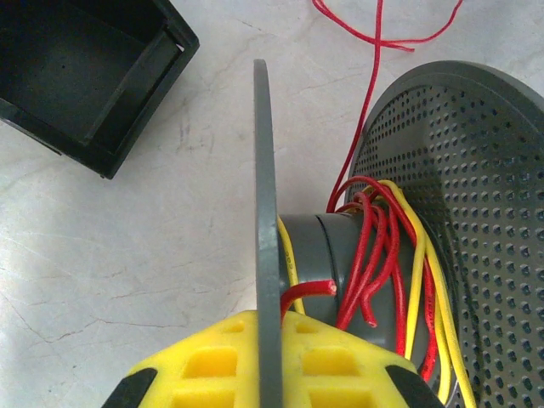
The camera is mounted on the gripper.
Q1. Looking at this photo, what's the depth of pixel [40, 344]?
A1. 22.5 cm

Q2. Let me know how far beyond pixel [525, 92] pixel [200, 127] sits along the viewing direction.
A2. 17.8 cm

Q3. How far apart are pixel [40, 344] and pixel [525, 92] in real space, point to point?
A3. 29.0 cm

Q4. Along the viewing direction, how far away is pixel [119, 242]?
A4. 24.1 cm

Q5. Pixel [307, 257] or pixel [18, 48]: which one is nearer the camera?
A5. pixel [307, 257]

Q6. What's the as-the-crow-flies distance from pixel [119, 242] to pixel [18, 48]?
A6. 17.2 cm

